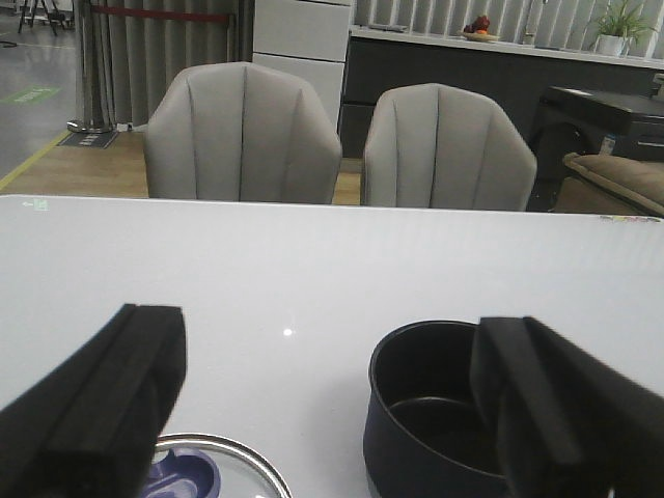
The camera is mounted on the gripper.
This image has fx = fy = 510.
Question: How far away from the viewer does the point at 452,170 sit? Use a full sentence.
Answer: The point at 452,170 is at a depth of 1391 mm.

Question: i need the depth for the point at 530,304
Use a full sentence.
Answer: The camera's distance to the point at 530,304 comes out to 685 mm.

Question: At what distance from the camera does the point at 508,384 appear? Use a full sentence.
Answer: From the viewpoint of this photo, the point at 508,384 is 90 mm away.

Question: If I drew a straight line from the point at 508,384 to the point at 452,170, how long would it be? Use a full sentence.
Answer: In the real scene, the point at 508,384 and the point at 452,170 are separated by 1347 mm, point to point.

